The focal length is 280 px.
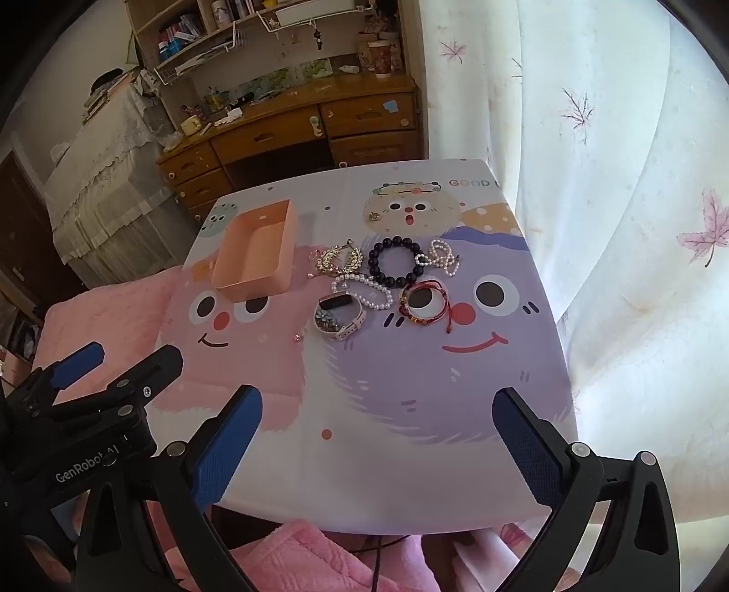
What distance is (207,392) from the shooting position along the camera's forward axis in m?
0.354

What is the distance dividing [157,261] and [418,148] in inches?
64.32

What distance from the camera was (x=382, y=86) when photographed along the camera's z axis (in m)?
0.764

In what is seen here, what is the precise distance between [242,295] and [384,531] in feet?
1.287

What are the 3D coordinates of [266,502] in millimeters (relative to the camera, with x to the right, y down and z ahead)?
(-139, 235, 271)

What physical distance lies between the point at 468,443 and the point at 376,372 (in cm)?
14.2

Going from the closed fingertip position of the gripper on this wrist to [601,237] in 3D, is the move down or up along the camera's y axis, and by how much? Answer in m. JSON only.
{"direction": "up", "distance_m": 0.120}

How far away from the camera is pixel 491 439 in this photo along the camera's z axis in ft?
0.917

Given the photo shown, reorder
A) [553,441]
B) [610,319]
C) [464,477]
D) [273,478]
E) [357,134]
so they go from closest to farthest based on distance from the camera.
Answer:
[553,441] < [610,319] < [464,477] < [273,478] < [357,134]

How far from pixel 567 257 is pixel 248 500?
528 millimetres

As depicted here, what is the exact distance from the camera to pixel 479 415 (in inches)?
11.63

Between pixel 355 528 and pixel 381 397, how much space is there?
0.166 m

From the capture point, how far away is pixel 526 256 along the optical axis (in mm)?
395

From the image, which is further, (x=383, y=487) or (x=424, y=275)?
(x=424, y=275)

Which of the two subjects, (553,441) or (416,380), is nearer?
(553,441)

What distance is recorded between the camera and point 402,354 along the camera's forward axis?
34.7 cm

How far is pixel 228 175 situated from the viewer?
3.393 ft

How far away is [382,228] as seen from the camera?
18.15 inches

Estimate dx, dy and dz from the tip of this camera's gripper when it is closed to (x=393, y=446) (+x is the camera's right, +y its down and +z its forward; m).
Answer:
(0.018, 0.114, 0.164)

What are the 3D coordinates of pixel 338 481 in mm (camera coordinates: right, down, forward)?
(-45, 193, 279)

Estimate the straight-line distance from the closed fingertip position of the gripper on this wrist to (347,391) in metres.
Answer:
0.215

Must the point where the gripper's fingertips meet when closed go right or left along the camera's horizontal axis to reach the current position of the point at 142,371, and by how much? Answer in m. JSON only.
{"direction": "left", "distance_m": 0.113}

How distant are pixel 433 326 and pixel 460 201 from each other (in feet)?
0.870

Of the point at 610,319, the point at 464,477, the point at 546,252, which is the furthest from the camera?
the point at 546,252

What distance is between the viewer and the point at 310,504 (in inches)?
10.50

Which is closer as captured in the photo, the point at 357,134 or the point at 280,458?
the point at 280,458

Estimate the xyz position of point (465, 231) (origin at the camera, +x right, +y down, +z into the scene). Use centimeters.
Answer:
(14.7, -13.7, 43.6)
